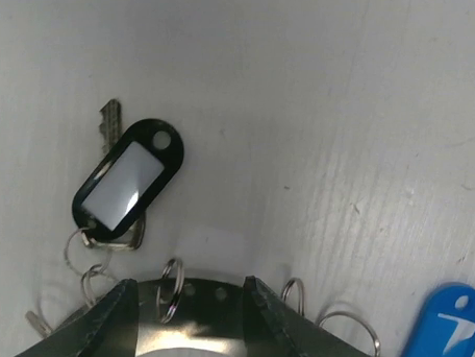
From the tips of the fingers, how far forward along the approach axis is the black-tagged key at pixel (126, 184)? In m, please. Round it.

0.04 m

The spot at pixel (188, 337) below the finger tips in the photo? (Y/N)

Y

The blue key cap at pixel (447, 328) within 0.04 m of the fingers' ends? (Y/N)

N

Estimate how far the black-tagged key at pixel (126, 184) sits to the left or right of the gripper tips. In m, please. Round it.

left by 0.02 m

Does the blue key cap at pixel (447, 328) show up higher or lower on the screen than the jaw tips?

lower

